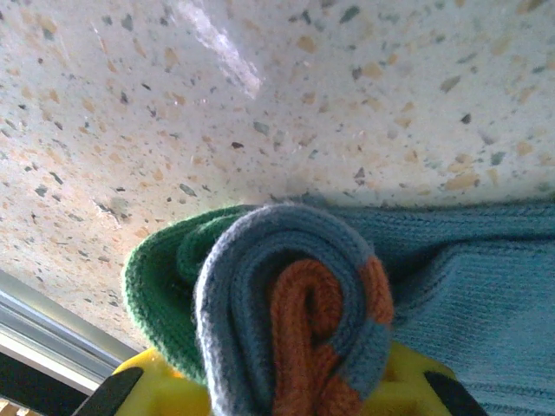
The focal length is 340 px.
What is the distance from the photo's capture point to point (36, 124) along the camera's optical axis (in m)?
0.08

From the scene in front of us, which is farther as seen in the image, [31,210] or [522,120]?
[31,210]

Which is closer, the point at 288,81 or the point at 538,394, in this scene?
the point at 288,81

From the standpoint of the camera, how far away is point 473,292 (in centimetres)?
7.6

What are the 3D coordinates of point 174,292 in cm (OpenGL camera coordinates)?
(-2.4, -2.0, -7.8)

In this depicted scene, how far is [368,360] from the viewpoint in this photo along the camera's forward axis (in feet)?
0.20

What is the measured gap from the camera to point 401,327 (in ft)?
0.28

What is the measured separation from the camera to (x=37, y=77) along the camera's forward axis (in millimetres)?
70

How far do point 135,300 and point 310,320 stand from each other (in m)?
0.04

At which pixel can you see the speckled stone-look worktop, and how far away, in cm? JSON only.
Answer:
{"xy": [261, 104], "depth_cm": 6.2}

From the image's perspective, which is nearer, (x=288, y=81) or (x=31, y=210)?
(x=288, y=81)

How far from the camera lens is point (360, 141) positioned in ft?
0.21

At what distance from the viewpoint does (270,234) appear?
6.6cm

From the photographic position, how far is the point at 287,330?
0.207 ft

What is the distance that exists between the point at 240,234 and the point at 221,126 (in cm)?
2.2

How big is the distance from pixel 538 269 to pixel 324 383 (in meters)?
0.05

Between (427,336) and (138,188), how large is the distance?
0.272ft

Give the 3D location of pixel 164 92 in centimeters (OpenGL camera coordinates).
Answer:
(-2.2, 2.2, -6.5)
